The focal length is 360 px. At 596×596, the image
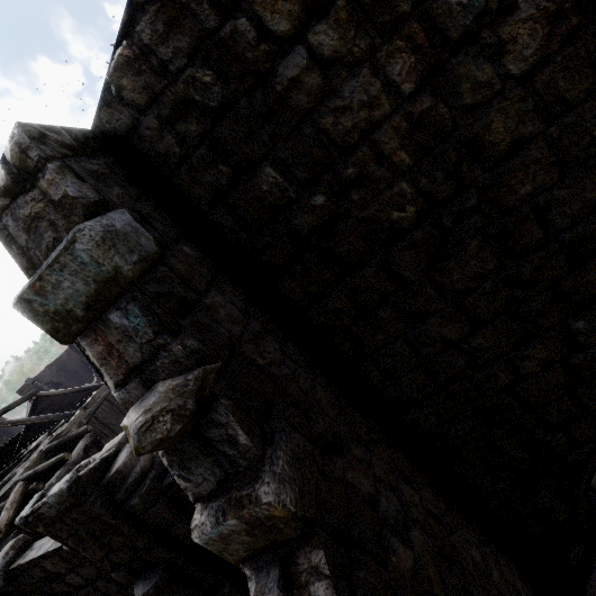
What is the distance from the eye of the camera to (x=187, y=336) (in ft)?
8.63

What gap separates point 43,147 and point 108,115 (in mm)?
848

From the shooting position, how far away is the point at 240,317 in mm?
3390

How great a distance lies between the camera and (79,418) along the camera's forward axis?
22.5 meters

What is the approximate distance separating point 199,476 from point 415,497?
2582mm

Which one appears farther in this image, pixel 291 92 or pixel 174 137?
pixel 174 137

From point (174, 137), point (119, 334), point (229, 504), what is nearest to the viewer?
point (229, 504)

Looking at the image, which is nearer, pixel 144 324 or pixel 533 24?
pixel 144 324

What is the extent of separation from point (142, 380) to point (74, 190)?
1.45m

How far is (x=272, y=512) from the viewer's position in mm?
2309

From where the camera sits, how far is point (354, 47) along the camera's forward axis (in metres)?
2.96

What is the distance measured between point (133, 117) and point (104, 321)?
1907 millimetres

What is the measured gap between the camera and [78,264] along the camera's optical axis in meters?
2.46

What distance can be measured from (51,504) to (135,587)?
1980mm

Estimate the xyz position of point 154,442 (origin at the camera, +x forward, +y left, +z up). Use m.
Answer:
(2.34, 0.92, -0.94)

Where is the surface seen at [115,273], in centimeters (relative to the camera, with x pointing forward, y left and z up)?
(247, 121, 16)

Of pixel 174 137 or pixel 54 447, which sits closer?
pixel 174 137

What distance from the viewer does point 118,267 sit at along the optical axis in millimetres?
2494

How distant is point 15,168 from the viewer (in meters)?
2.72

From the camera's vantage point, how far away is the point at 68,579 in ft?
22.7

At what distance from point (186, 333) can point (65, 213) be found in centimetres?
120

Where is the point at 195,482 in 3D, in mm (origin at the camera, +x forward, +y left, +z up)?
(2638, 746, -1359)

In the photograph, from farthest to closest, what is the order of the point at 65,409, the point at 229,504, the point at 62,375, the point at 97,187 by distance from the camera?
1. the point at 62,375
2. the point at 65,409
3. the point at 97,187
4. the point at 229,504
